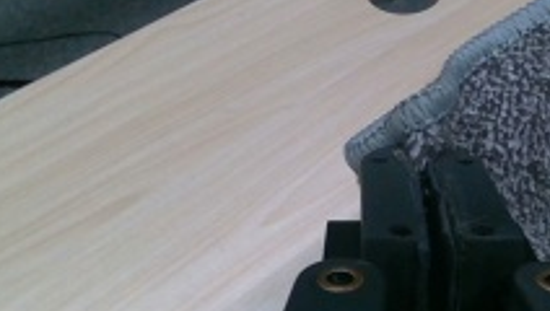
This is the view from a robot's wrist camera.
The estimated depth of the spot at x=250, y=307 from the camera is 24.7 centimeters.
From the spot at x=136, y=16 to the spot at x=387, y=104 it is 124.6 centimeters.
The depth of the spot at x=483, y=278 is 7.2 centimeters.
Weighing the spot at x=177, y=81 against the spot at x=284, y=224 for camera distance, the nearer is the spot at x=284, y=224.
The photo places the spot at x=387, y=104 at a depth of 30.5 centimeters.
